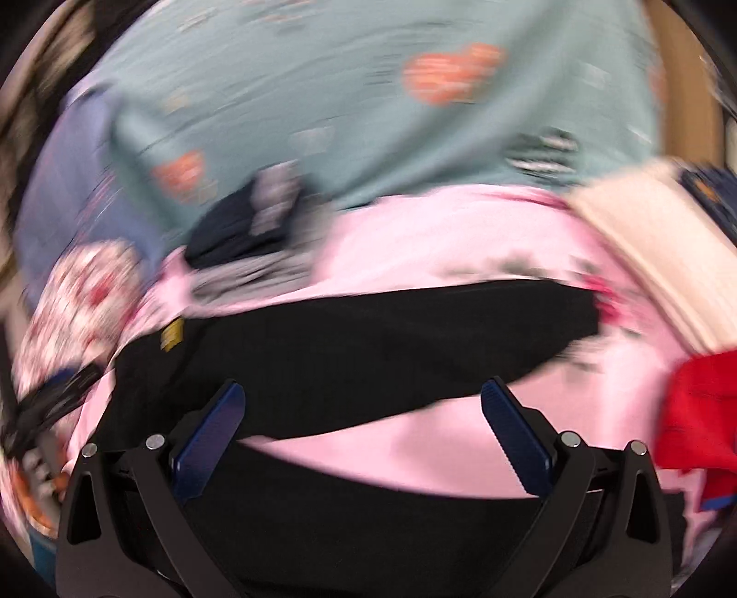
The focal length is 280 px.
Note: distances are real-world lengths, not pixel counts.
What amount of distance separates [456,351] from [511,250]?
180 millimetres

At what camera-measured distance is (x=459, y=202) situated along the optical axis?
42.6cm

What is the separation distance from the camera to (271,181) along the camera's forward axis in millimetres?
368

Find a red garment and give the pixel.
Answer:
[700,405]

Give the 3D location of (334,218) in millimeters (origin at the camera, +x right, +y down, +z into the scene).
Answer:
(-54, -142, 483)

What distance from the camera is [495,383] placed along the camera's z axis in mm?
104

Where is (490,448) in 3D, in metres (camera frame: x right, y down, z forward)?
(0.106, 0.126, 0.198)

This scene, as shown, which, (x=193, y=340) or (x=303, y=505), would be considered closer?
(x=303, y=505)

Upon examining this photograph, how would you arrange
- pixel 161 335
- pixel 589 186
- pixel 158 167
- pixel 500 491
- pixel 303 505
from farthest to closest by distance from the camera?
pixel 158 167
pixel 161 335
pixel 589 186
pixel 303 505
pixel 500 491

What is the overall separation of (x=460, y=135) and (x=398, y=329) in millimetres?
351

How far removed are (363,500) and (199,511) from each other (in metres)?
0.172

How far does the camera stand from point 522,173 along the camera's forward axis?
42.4 centimetres

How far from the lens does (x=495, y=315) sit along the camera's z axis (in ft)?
0.925

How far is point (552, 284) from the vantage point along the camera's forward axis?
0.926 feet

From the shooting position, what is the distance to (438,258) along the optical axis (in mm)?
368

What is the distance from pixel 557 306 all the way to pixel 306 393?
11.59 inches

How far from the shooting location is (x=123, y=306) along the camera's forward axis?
0.508 meters

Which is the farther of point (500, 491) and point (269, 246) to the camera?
point (269, 246)
